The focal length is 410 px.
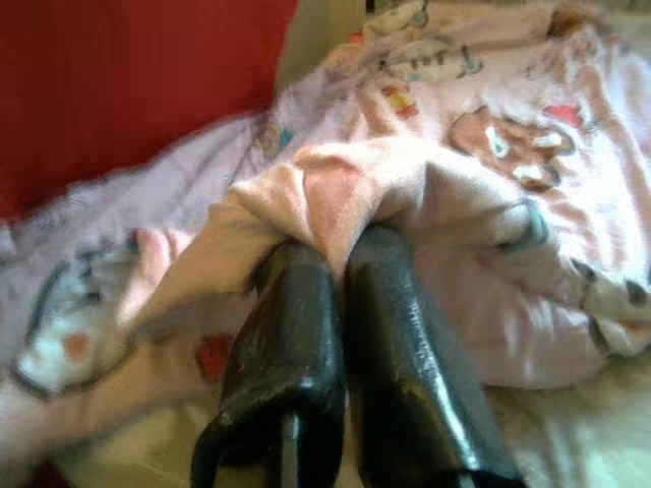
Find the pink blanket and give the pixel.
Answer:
(488,183)

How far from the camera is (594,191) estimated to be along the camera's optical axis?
1.811 ft

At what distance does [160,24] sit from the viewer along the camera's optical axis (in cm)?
47.3

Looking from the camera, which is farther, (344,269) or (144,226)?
(144,226)

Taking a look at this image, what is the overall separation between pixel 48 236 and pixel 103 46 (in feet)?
0.713

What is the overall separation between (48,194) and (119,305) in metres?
0.205

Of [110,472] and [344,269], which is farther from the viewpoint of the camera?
[110,472]

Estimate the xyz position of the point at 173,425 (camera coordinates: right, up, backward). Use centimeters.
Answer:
(-13.2, -16.6, -36.8)

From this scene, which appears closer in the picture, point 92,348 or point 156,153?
point 92,348

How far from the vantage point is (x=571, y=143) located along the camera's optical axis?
63.5 cm

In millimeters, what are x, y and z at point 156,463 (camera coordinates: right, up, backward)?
(-142, -194, -356)

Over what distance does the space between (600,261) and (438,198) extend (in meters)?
0.450

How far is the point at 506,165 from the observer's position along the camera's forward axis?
0.602 m

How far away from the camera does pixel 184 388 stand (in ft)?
1.234

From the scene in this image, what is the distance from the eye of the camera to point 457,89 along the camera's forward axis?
31.06 inches

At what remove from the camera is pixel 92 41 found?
41.9cm

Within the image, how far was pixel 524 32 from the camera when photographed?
0.911 metres

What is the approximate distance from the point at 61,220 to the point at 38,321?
0.434ft
